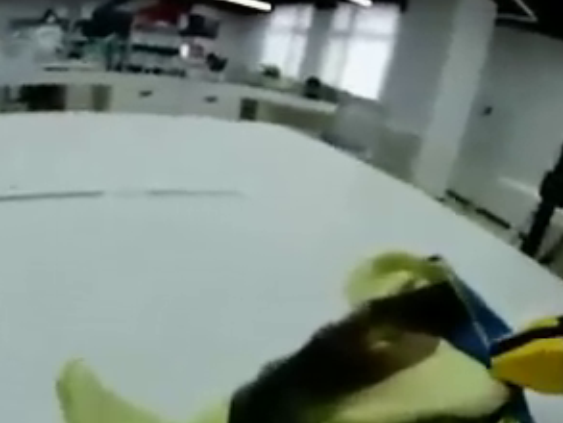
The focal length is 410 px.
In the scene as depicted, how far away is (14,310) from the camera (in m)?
0.20

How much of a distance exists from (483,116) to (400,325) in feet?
17.13

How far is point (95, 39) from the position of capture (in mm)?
4869

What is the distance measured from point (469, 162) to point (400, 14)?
6.743 feet

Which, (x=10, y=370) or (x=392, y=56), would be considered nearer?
(x=10, y=370)

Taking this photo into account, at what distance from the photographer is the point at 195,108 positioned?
7.723 feet

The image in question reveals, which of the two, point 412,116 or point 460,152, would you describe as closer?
point 412,116

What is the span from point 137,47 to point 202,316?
558.5 cm

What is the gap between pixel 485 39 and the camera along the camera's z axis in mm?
4038

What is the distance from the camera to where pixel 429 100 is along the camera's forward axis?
405.3cm

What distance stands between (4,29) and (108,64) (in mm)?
1846

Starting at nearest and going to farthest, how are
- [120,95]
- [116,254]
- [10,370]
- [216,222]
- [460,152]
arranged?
[10,370] → [116,254] → [216,222] → [120,95] → [460,152]

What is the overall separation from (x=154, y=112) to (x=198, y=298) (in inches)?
85.28

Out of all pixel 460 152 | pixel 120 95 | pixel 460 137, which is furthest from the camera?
pixel 460 152

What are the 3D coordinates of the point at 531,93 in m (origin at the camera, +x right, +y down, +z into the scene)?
(2.942, -1.564, 4.090)

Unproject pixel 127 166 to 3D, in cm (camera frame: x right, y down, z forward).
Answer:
(-20.0, -6.6, 51.3)

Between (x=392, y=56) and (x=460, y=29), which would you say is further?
(x=392, y=56)

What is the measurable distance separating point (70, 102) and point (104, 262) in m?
4.64

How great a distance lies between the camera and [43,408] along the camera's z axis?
0.14 meters

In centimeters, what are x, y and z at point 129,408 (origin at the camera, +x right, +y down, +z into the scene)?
(-5.4, 6.8, 12.5)

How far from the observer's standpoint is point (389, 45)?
4741 millimetres

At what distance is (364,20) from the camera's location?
5.06 meters

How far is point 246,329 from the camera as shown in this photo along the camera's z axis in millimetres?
239
